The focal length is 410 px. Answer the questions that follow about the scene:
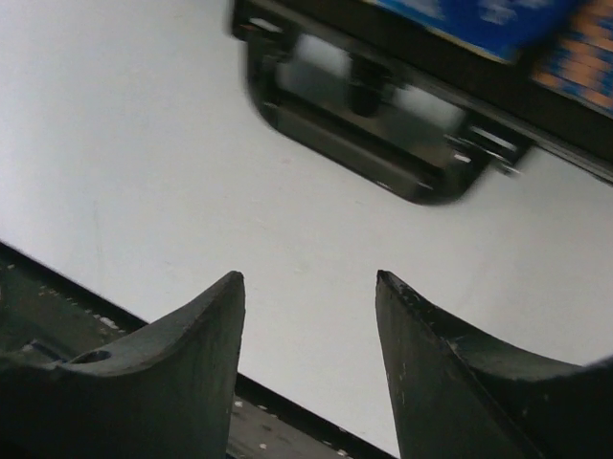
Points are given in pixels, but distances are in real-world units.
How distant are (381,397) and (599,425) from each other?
26.0 centimetres

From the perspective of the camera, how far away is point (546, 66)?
0.518 ft

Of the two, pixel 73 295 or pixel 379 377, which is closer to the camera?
pixel 379 377

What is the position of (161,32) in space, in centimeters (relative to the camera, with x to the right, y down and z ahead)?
(-9.2, -12.6, 26.1)

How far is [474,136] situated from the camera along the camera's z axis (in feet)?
0.602

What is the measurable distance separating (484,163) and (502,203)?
0.051 m

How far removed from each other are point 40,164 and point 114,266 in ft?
0.310

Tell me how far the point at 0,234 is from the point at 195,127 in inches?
8.09

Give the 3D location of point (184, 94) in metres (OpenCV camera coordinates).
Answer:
(-0.079, -0.088, 0.267)

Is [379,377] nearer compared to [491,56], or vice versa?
[491,56]

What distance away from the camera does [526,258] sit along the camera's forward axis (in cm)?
23.3

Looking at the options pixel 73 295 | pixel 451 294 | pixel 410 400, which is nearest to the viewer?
pixel 410 400

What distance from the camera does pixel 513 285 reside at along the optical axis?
238 millimetres

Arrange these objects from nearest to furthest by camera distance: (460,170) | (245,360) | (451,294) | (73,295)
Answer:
(460,170)
(451,294)
(245,360)
(73,295)

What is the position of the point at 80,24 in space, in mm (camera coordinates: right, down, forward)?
(-151, -138, 275)

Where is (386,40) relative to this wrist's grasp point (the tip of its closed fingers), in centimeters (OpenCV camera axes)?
(3.3, -9.8, 2.6)

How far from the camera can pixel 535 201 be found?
225 mm

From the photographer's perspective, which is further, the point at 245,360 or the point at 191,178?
the point at 245,360

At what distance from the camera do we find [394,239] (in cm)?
25.1

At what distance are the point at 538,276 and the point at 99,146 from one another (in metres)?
0.300

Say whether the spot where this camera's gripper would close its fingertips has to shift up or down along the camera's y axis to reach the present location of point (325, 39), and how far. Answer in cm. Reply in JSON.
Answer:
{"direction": "up", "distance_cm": 10.6}

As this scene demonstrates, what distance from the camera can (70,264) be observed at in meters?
0.326

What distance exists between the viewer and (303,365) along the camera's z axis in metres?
0.290

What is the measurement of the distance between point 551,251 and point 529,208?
0.089 feet

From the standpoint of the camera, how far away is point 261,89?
22.4cm

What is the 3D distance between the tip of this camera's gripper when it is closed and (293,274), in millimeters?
127

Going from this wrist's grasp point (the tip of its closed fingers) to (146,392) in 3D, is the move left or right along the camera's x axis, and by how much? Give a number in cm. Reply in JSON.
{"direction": "left", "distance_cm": 2.4}
